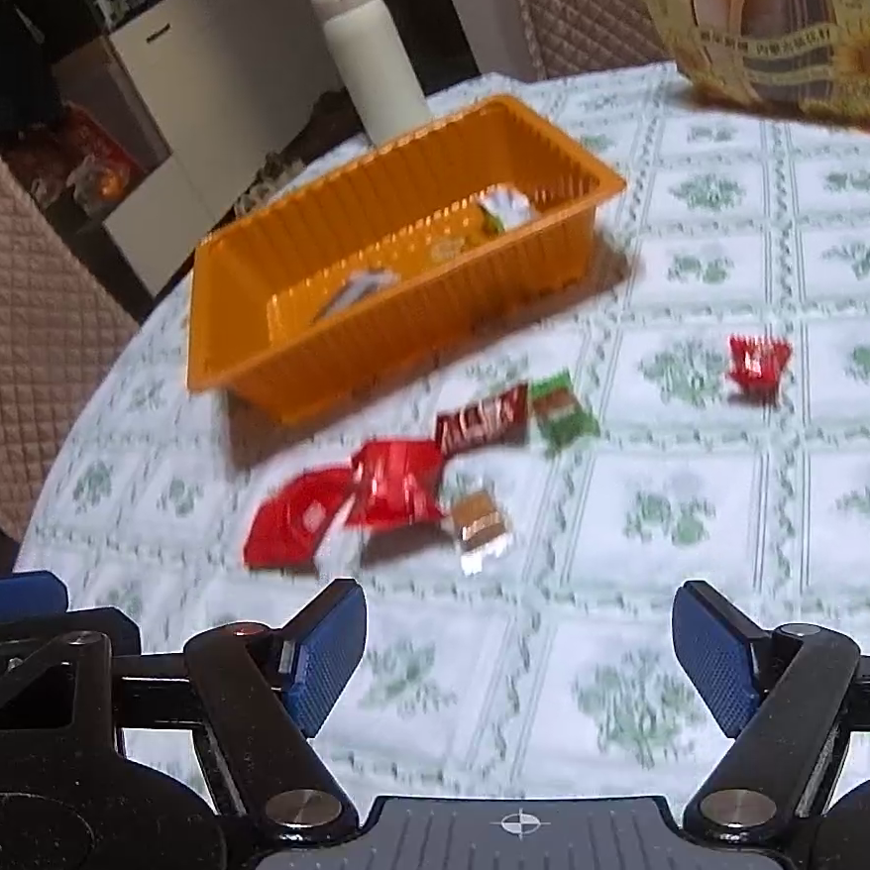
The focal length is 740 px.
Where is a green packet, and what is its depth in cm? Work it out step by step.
Pixel: (562, 417)
Edge pixels: (542, 379), (575, 439)
Size in the image = sqrt((575 - 542)^2 + (439 - 379)^2) = 68 px
Real size ≈ 3.6 cm
Depth = focal length * real size / size in the image = 740 * 3.6 / 68 = 39.2 cm
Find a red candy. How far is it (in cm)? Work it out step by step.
Pixel: (397, 476)
Edge pixels: (355, 485), (439, 485)
Size in the image = 439 - 355 = 84 px
Real size ≈ 4.0 cm
Depth = focal length * real size / size in the image = 740 * 4.0 / 84 = 35.2 cm
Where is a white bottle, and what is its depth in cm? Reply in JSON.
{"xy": [359, 24], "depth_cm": 60.6}
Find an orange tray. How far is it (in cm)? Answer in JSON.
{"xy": [265, 278], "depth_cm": 54.5}
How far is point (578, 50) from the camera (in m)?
1.19
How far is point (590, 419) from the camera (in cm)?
36.3
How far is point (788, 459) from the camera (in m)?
0.32
